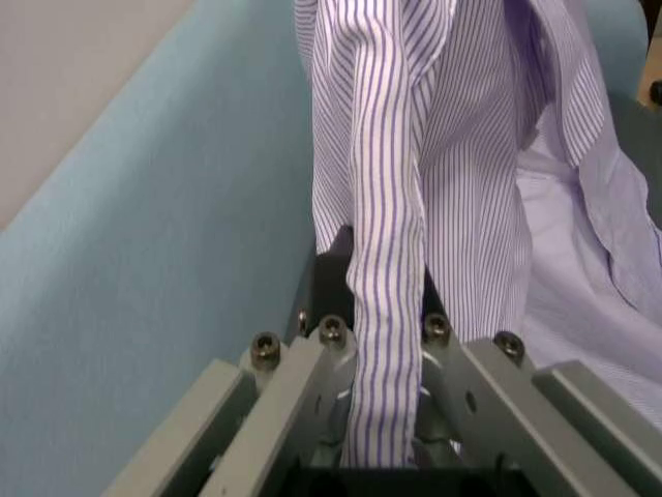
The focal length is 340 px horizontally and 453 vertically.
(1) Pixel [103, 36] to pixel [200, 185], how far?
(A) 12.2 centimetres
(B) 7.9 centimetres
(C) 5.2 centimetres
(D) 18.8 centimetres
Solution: (D) 18.8 centimetres
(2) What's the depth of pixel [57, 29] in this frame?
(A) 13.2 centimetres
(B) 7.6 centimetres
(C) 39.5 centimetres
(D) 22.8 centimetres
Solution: (C) 39.5 centimetres
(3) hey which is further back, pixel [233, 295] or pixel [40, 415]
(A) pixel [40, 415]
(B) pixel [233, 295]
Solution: (B) pixel [233, 295]
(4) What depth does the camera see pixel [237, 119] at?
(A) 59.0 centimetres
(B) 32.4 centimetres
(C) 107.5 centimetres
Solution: (A) 59.0 centimetres
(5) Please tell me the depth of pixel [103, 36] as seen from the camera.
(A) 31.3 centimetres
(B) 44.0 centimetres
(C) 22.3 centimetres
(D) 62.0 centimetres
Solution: (B) 44.0 centimetres
